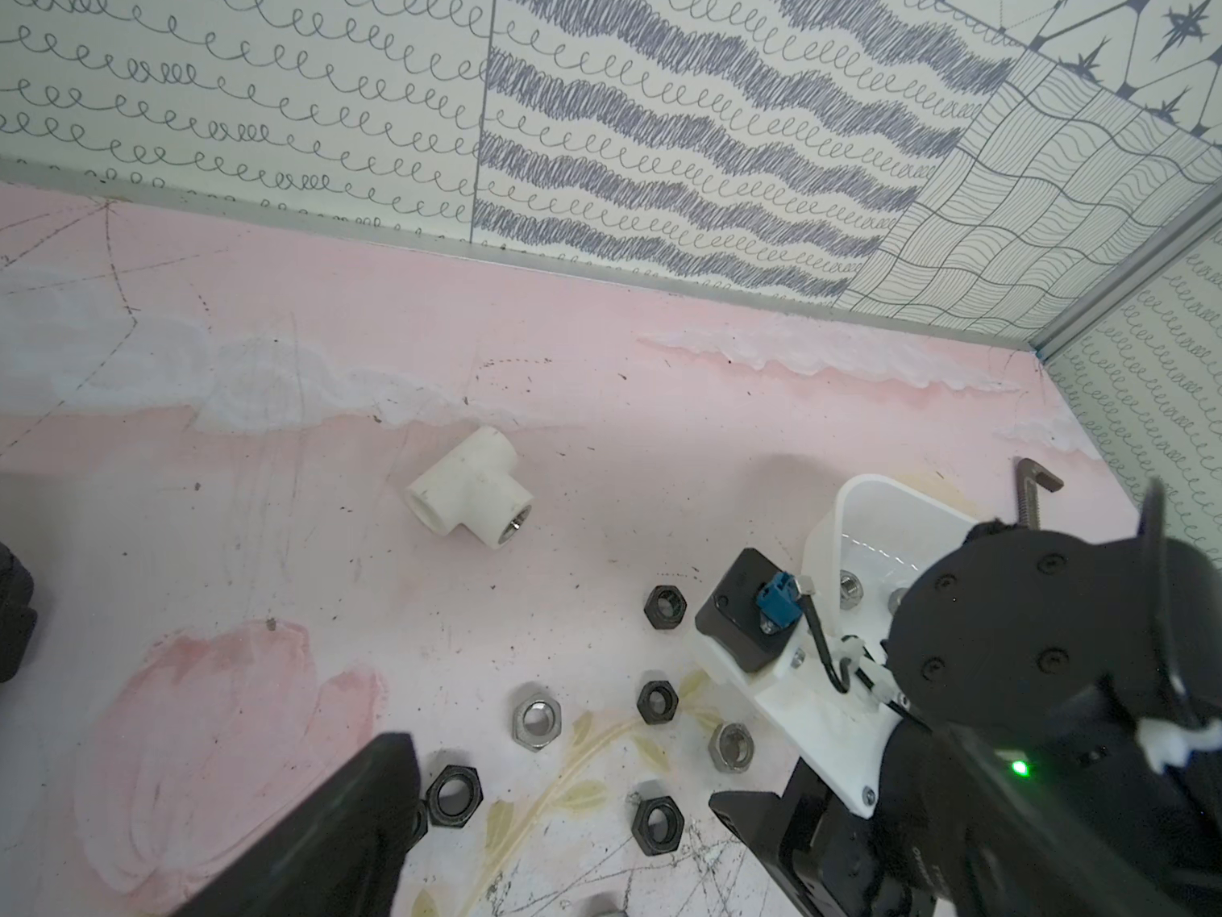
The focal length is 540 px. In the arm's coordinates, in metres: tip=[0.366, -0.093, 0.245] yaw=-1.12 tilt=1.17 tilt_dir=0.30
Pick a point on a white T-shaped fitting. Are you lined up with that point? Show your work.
White T-shaped fitting: at (464, 489)
Going straight down, the gripper lands at: (520, 860)
Offset right in the picture ≈ -0.064 m
Offset up in the picture ≈ 0.161 m
Picture right, in the arm's axes = (cos(yaw), sin(yaw)) = (cos(-1.12), sin(-1.12)) = (0.436, -0.900)
Picture up, in the arm's axes = (-sin(yaw), cos(yaw)) = (0.900, 0.436)
Move = offset right × picture right + offset up × picture up = -0.064 × (0.436, -0.900) + 0.161 × (0.900, 0.436) = (0.117, 0.128) m
Target = tip + move = (0.366, -0.093) + (0.117, 0.128) = (0.483, 0.035) m
Distance to move = √(0.117² + 0.128²) = 0.173 m
Lined up (within 0.02 m)? 0.173 ≥ 0.02, so no
